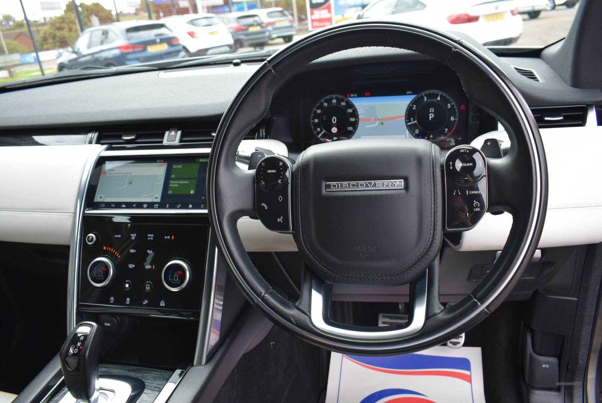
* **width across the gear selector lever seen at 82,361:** 48 millimeters
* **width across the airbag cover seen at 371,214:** 188 millimeters
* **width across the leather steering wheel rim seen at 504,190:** 368 millimeters
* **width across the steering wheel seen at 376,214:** 376 millimeters
